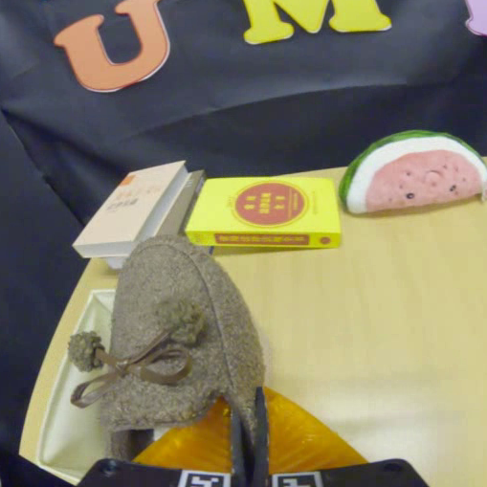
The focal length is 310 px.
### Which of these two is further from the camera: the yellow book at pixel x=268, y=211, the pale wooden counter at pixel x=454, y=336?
yellow book

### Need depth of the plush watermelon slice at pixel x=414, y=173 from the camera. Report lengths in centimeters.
48.5

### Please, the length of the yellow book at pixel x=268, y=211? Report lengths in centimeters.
26.5

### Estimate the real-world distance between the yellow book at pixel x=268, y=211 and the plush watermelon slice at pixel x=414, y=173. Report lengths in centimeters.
27.9

